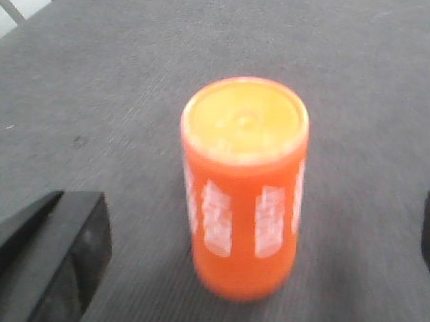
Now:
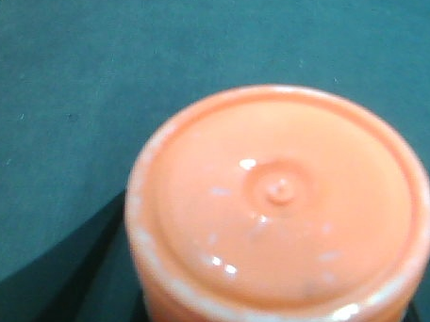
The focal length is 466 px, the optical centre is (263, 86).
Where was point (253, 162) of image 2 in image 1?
moved
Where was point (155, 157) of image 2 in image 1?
moved
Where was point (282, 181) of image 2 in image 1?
moved
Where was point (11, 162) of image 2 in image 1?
out of view
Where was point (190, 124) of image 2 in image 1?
moved
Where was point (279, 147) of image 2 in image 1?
moved
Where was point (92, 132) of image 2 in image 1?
[17, 153]
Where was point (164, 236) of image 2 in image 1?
moved
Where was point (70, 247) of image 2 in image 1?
on the gripper
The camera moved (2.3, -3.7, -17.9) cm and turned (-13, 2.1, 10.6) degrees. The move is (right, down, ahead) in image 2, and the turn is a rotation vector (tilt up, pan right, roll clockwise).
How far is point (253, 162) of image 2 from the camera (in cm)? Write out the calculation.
In image 1: it moved, so can't triangulate
Depth: about 8.6 cm
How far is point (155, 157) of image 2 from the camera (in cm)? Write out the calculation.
In image 1: it moved, so can't triangulate
Depth: about 8.8 cm
